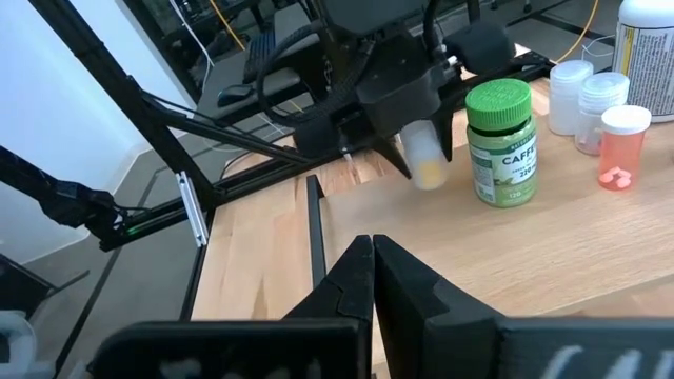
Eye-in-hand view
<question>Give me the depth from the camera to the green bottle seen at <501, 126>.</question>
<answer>9.3 in</answer>
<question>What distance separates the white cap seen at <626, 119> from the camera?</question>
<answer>9.0 in</answer>
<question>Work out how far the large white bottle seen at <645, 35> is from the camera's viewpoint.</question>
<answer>10.1 in</answer>
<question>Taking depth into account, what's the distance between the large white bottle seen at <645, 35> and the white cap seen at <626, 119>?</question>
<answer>3.3 in</answer>
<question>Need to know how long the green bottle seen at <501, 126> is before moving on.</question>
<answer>4.0 in</answer>
